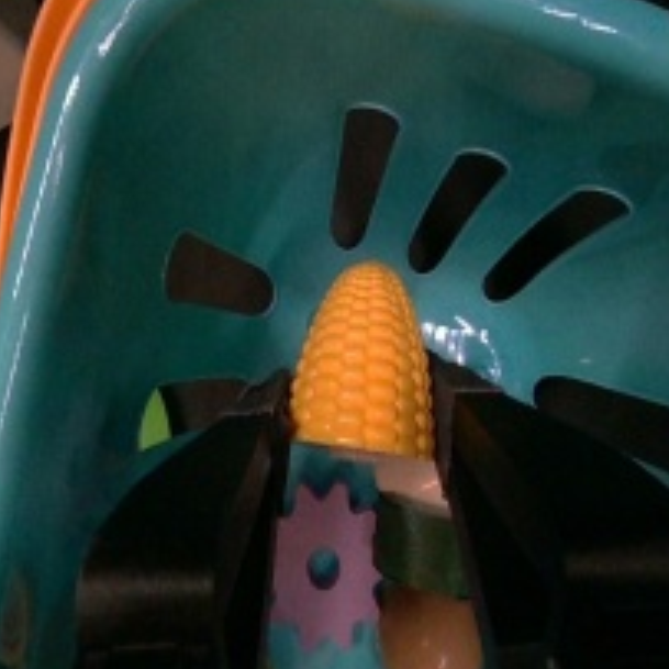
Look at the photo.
| 3D dist the surface at (647, 594) to the surface at (140, 522) | 73 mm |
| the surface at (584, 542) depth value | 72 mm |
| the surface at (647, 594) distance from lens | 71 mm |
| distance from the surface at (584, 542) to the surface at (265, 420) | 63 mm |
| range the surface at (199, 621) to the surface at (449, 476) | 70 mm |
| depth to the surface at (140, 522) | 78 mm |
